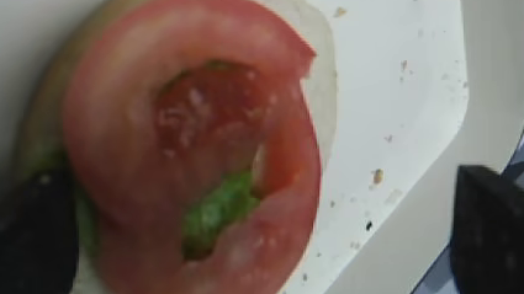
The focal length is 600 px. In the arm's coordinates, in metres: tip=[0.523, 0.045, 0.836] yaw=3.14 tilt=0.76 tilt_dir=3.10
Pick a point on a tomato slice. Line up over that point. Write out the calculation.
Tomato slice: pixel (184, 100)
Spot straight below the gripper: (208, 173)
Gap right in the picture: about -0.002 m
Gap up in the picture: about 0.017 m
Picture right, in the arm's axes = (cos(yaw), sin(yaw)) = (cos(3.14), sin(3.14)) = (-1.000, 0.002)
Picture up, in the arm's axes = (-sin(yaw), cos(yaw)) = (-0.002, -1.000)
Move = gap right * picture right + gap up * picture up = -0.002 * (-1.000, 0.002) + 0.017 * (-0.002, -1.000) = (0.002, -0.017) m
Target = tip + move = (0.523, 0.045) + (0.002, -0.017) = (0.525, 0.028) m
Distance to move = sqrt(0.002^2 + (-0.017)^2) = 0.017 m
Lined up before the move (within 0.02 m)? 0.017 < 0.02, so yes
